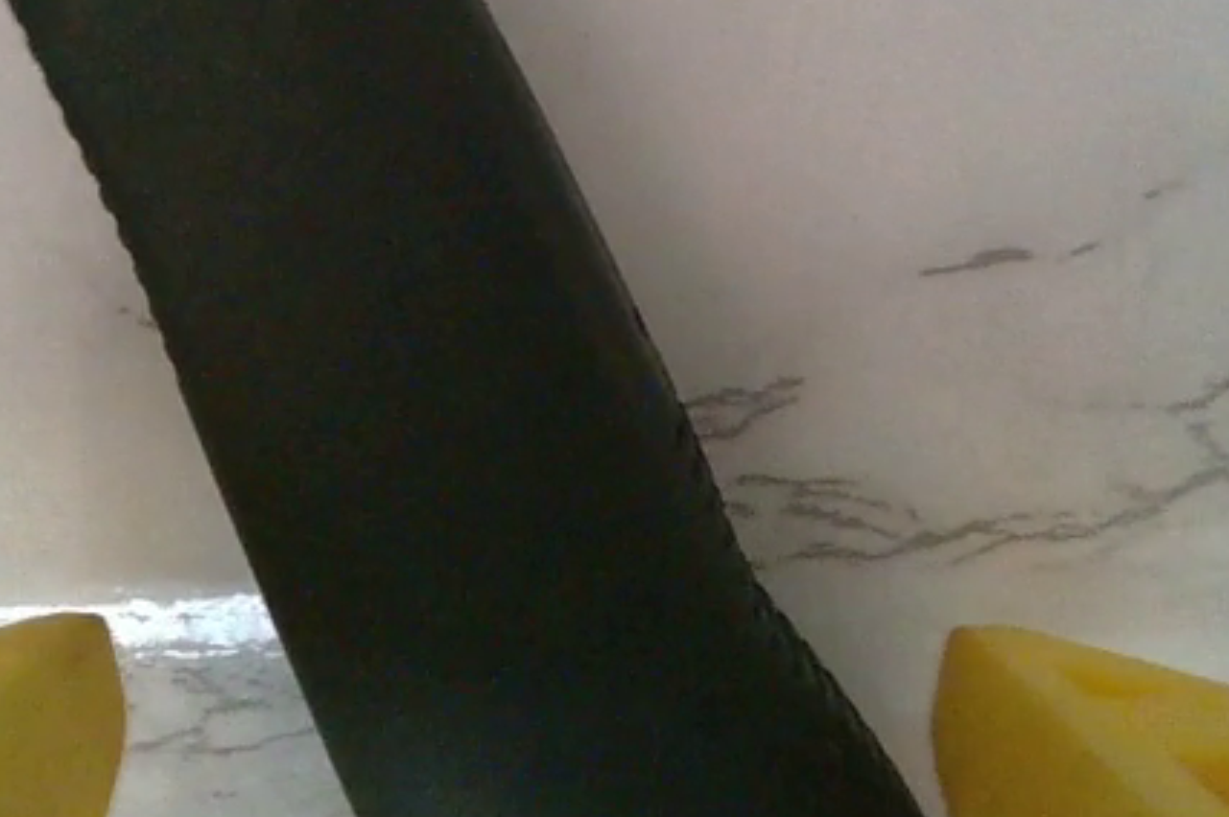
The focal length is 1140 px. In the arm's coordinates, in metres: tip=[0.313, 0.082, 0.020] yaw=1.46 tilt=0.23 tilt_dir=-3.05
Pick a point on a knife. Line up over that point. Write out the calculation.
Knife: pixel (577, 723)
Where the gripper would land: (530, 679)
Offset right in the image ≈ 0.004 m
Offset up in the image ≈ 0.006 m (as if seen from straight overhead; perspective puts the point's pixel below the landing spot)
Image right, in the arm's axes = (cos(yaw), sin(yaw)) = (cos(1.46), sin(1.46)) = (0.111, 0.994)
Image up, in the arm's axes = (-sin(yaw), cos(yaw)) = (-0.994, 0.111)
Move = offset right * image right + offset up * image up = 0.004 * (0.111, 0.994) + 0.006 * (-0.994, 0.111) = (-0.006, 0.005) m
New position = tip + move = (0.313, 0.082) + (-0.006, 0.005) = (0.307, 0.087) m
Length of the move = sqrt((-0.006)^2 + 0.005^2) = 0.008 m
Lined up already (within 0.02 m)? 0.008 < 0.02, so yes
